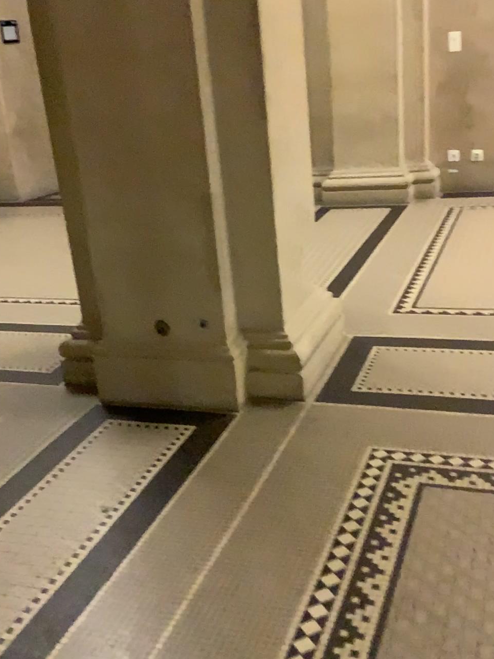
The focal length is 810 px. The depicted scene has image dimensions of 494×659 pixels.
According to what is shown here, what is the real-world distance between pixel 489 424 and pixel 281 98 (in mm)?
1411

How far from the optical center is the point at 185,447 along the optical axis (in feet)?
9.45

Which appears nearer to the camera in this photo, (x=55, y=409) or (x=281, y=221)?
(x=281, y=221)

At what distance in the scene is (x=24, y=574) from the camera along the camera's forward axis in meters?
2.27

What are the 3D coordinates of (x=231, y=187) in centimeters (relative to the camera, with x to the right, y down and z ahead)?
(-6, -54, 305)

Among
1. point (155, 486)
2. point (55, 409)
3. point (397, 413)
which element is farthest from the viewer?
point (55, 409)

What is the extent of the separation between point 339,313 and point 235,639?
6.50 feet

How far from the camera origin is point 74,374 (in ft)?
11.4

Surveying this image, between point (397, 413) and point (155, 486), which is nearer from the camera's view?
point (155, 486)

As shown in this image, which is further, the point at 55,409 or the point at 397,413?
the point at 55,409

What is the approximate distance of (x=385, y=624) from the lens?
1.95m

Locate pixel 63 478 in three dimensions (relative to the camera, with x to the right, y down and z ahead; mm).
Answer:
(-623, 505, 2764)

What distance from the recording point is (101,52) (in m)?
2.86

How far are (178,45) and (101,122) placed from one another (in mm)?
409

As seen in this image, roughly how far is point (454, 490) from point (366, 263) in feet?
8.13

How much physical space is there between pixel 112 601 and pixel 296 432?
3.29 feet

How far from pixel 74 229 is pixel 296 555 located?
1.59 metres

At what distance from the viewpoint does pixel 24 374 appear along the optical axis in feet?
12.2

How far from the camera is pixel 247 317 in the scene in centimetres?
317

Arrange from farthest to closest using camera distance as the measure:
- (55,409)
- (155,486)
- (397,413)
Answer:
1. (55,409)
2. (397,413)
3. (155,486)

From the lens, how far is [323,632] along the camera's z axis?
1946 millimetres

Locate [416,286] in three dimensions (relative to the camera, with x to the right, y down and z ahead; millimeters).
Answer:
(898, -227, 4307)

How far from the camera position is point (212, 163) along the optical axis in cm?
296
